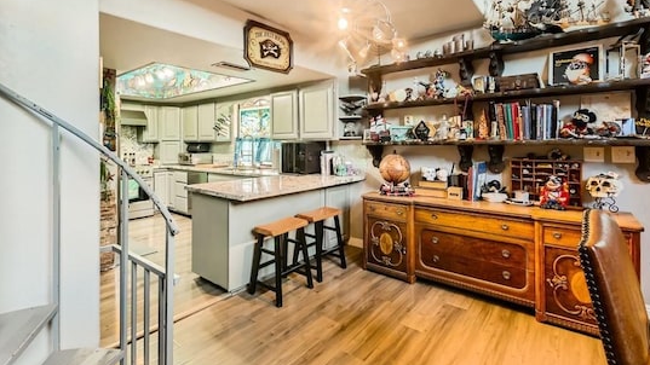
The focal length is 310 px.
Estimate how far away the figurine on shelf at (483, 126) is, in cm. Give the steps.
Edge pixels: (483, 108), (483, 140)
Actual size ~ 27.4 cm
Size in the image = 140 - 108 = 32 px
Depth = focal length * actual size / size in the image = 310 * 27.4 / 32 = 265.4 cm
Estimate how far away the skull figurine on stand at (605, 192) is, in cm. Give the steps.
Edge pixels: (610, 171), (610, 211)
Actual size ~ 28.7 cm
Size in the image = 211 - 171 = 40 px
Depth = focal length * actual size / size in the image = 310 * 28.7 / 40 = 222.4 cm
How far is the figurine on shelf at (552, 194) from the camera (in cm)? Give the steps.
Edge pixels: (554, 175), (554, 209)
Actual size ~ 25.6 cm
Size in the image = 209 - 175 = 34 px
Depth = focal length * actual size / size in the image = 310 * 25.6 / 34 = 233.4 cm
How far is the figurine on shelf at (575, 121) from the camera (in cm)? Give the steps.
Edge pixels: (563, 122), (595, 122)
Actual size ~ 24.2 cm
Size in the image = 595 - 563 = 32 px
Depth = focal length * actual size / size in the image = 310 * 24.2 / 32 = 234.4 cm
